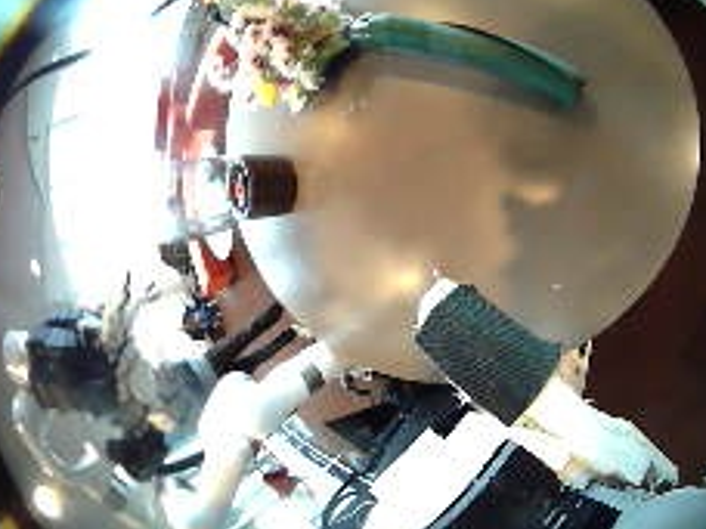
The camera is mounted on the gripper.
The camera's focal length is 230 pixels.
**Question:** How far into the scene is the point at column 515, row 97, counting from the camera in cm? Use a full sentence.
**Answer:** The point at column 515, row 97 sits 16.6 centimetres from the camera.

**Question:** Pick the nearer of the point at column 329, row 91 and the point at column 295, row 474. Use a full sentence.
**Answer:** In this photo, of the point at column 329, row 91 and the point at column 295, row 474, the one closer to the camera is the point at column 329, row 91.

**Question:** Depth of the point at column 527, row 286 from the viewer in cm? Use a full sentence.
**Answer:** The distance from the camera to the point at column 527, row 286 is 20.6 centimetres.

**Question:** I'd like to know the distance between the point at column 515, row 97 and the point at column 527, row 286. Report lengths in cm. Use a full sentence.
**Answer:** The point at column 515, row 97 and the point at column 527, row 286 sit about 20.0 centimetres from each other.

